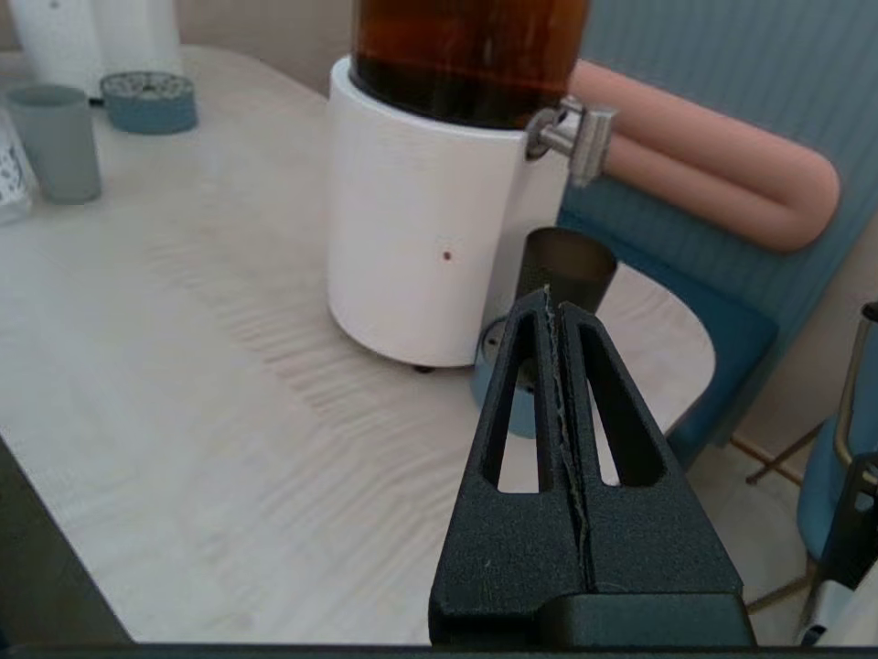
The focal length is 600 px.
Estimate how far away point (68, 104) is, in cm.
66.8
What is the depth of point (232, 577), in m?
0.39
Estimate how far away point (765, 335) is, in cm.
133.3
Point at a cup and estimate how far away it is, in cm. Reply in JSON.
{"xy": [48, 106], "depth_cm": 66.5}
